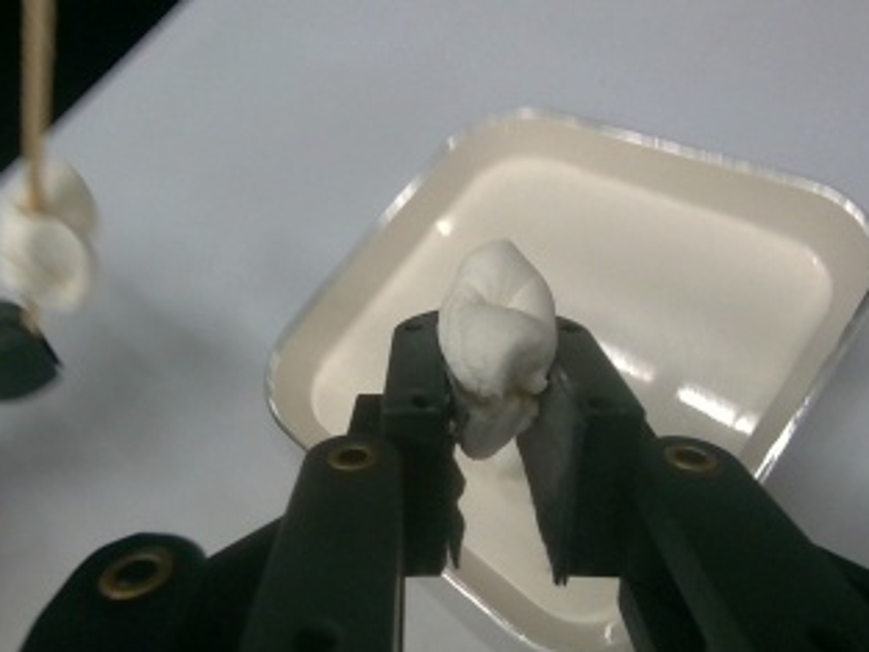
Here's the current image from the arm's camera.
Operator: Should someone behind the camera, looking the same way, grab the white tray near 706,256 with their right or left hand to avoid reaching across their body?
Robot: right
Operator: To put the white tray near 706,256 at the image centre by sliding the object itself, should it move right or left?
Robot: left
